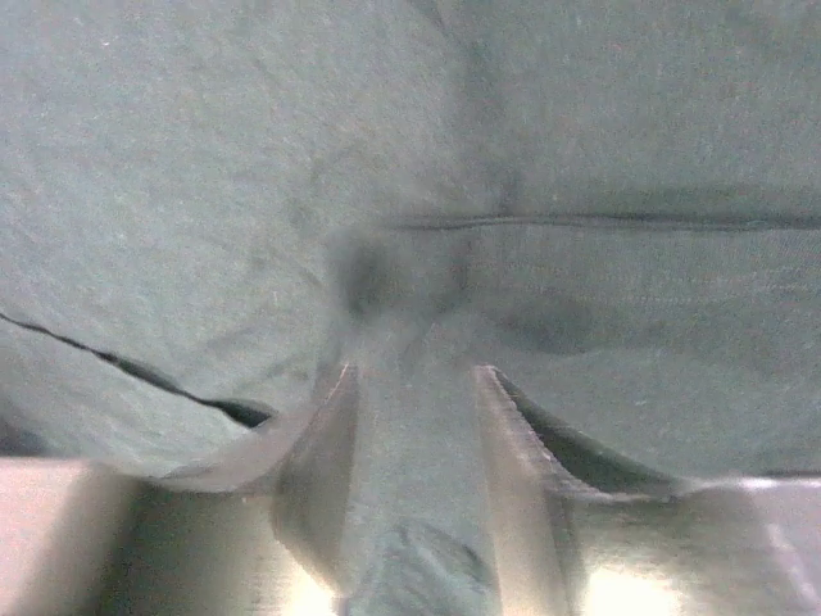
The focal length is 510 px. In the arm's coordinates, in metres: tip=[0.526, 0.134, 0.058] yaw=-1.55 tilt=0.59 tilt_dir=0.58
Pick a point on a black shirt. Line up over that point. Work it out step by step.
Black shirt: pixel (411, 425)
Spot straight below the gripper: (453, 326)
Error right in the image: about -0.019 m
Error up in the image: about -0.049 m
Image right, in the arm's axes = (cos(yaw), sin(yaw)) = (cos(-1.55), sin(-1.55)) = (0.021, -1.000)
Image up, in the arm's axes = (-sin(yaw), cos(yaw)) = (1.000, 0.021)
Move = error right * image right + error up * image up = -0.019 * (0.021, -1.000) + (-0.049) * (1.000, 0.021) = (-0.049, 0.018) m
Target = tip + move = (0.526, 0.134) + (-0.049, 0.018) = (0.477, 0.152) m
Distance to move = sqrt((-0.049)^2 + 0.018^2) = 0.052 m
Already lined up (within 0.02 m)? 0.052 >= 0.02, so no
